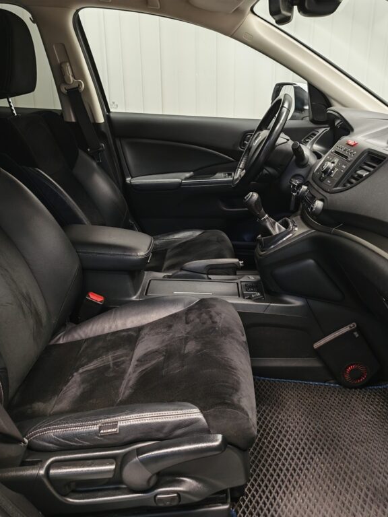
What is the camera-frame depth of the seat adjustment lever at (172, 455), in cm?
72.8
